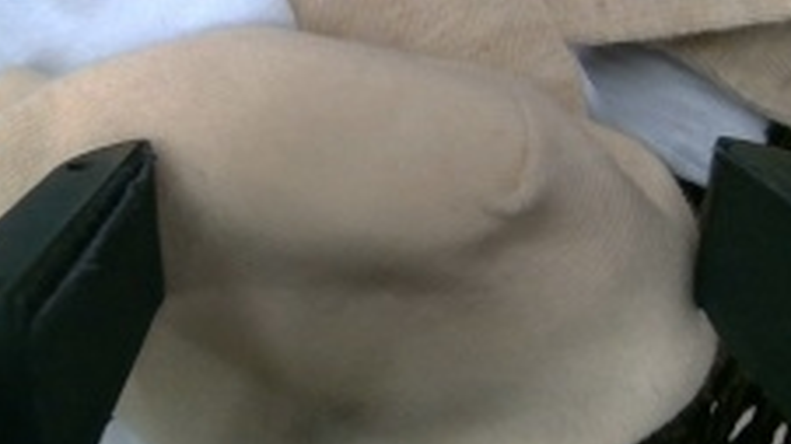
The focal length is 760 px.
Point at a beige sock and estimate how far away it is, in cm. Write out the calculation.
Location: (432, 337)
Endpoints: (131, 426), (524, 83)
Apparent span = √((524 − 131)² + (426 − 83)²) = 522 px
True span ≈ 6.3 cm
Distance = focal length × true span / apparent span = 760 × 6.3 / 522 = 9.2 cm
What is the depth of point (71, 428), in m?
0.066
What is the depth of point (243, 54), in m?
0.101
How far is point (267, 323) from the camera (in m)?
0.096
